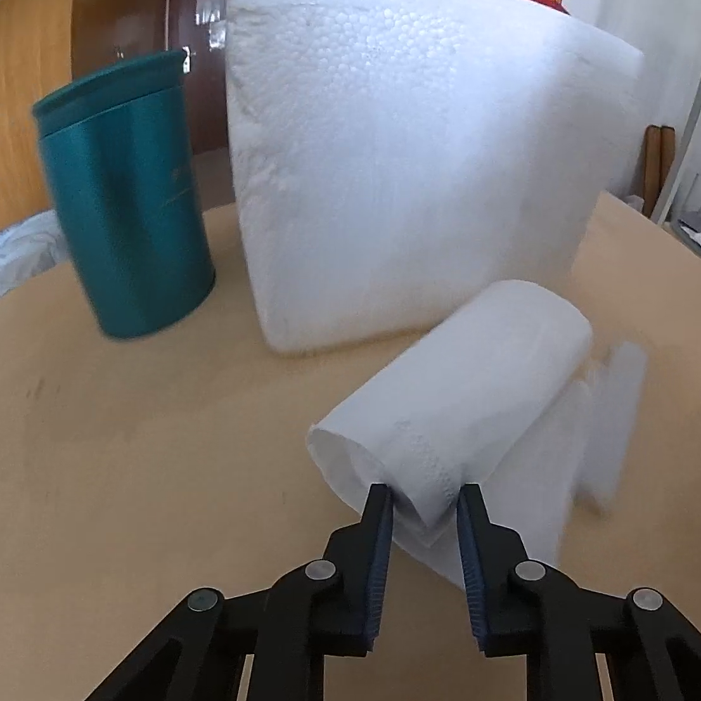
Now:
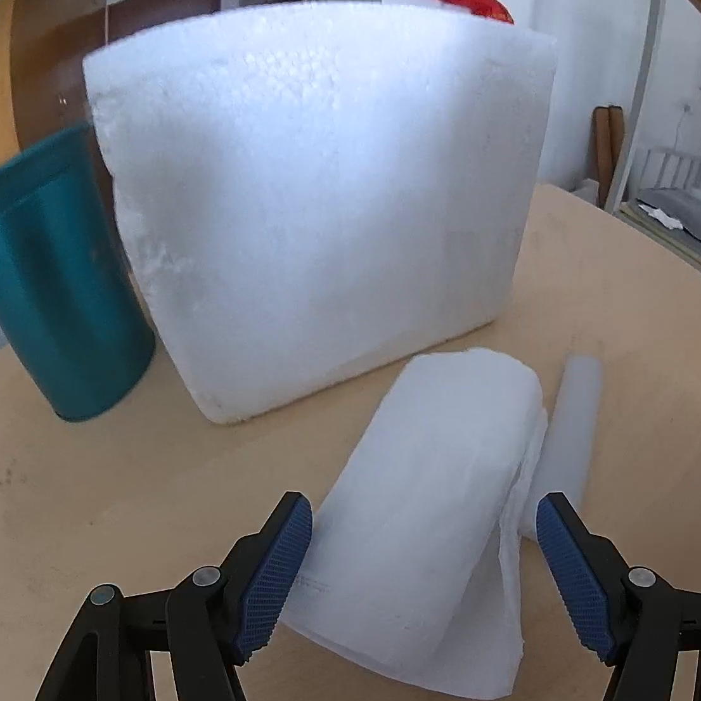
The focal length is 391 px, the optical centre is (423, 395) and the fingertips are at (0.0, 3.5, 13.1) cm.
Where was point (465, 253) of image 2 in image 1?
[539, 228]
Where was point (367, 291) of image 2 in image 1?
[447, 242]
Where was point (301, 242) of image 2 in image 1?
[399, 183]
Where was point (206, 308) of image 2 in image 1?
[300, 228]
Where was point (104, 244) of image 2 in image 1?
[185, 168]
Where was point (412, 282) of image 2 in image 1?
[488, 242]
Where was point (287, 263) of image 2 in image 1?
[383, 201]
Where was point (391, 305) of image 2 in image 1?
[465, 261]
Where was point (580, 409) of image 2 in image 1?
[625, 387]
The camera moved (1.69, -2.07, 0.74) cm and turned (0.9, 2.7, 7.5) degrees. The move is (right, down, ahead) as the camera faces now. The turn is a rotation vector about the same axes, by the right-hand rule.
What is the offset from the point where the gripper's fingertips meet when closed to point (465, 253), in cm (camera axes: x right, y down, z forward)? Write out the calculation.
Match in image 1: (539, 228)
Lens distortion: too large to triangulate
Depth ≈ 16.5 cm
Right of the camera ≈ 1.9 cm
Down from the camera ≈ -6.3 cm
From the fingertips = (right, down, depth) − fingertips = (1.9, -6.3, 16.5) − (0.0, 3.5, 13.1) = (1.9, -9.8, 3.4) cm
If I closed now, would that point be between the fingertips? no
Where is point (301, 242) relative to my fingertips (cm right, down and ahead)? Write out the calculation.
Match in image 1: (399, 183)
Lens distortion: too large to triangulate
Depth ≈ 11.9 cm
Right of the camera ≈ -4.1 cm
Down from the camera ≈ -5.1 cm
From the fingertips = (right, down, depth) − fingertips = (-4.1, -5.1, 11.9) − (0.0, 3.5, 13.1) = (-4.1, -8.6, -1.2) cm
If I closed now, would that point be between the fingertips? no
